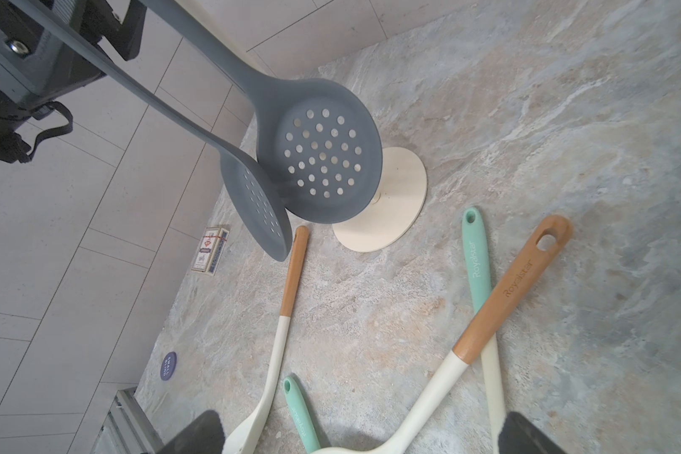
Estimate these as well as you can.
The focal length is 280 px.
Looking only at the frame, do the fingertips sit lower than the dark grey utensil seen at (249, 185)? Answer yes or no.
yes
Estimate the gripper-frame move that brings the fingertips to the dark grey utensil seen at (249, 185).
3.6 inches left, 1.4 inches up, 6.6 inches forward
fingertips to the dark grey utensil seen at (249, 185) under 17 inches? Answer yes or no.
yes
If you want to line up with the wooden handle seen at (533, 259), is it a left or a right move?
right
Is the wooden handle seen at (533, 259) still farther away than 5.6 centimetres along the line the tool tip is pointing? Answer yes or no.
yes
